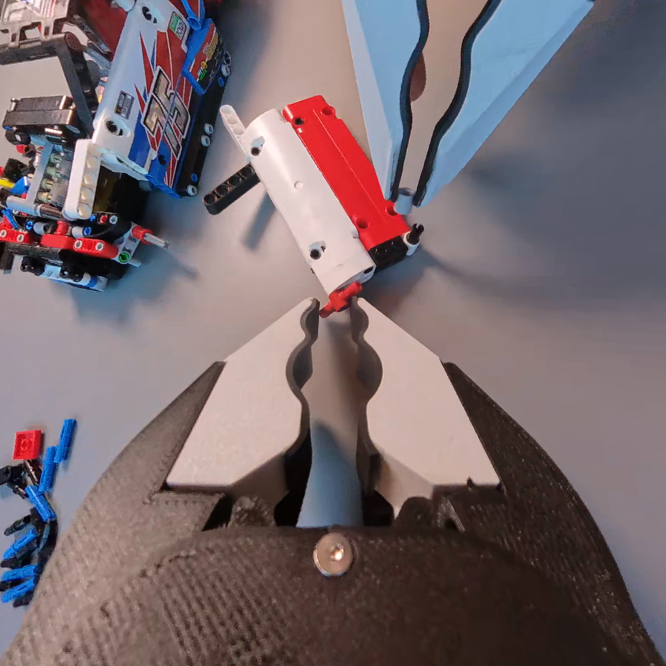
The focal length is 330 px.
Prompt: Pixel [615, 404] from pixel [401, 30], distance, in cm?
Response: Just about 14.3 centimeters.

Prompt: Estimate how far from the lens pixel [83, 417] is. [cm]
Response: It's 19.2 centimeters away.

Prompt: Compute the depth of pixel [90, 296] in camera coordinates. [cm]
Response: Its depth is about 20.7 centimeters.

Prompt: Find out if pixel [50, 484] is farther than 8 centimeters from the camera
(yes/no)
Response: yes

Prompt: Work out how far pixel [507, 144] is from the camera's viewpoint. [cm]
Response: Roughly 14.8 centimeters.

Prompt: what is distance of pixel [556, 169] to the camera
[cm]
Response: 14.1 centimeters.

